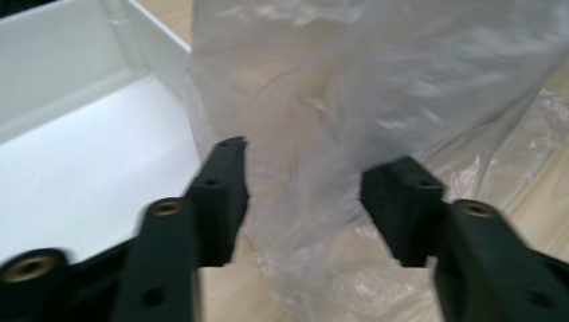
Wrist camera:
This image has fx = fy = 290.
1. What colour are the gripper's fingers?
Black or very dark
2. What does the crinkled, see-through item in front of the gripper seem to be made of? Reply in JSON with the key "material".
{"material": "plastic"}
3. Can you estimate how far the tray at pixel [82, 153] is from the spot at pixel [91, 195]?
It comes to 1.9 inches.
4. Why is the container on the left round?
The container on the left isn't round; it has straight sides and a corner.
